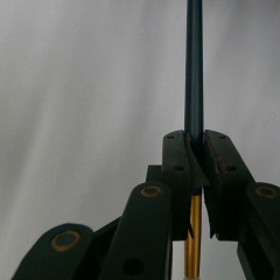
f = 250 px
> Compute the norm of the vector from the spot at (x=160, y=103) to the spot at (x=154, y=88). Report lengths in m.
0.010 m
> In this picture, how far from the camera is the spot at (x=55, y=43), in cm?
16.3 cm
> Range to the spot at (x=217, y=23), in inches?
6.0 in
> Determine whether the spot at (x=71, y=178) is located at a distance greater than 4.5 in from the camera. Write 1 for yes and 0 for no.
1
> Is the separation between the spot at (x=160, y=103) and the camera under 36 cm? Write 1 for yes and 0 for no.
1
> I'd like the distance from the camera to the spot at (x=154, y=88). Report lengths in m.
0.162 m
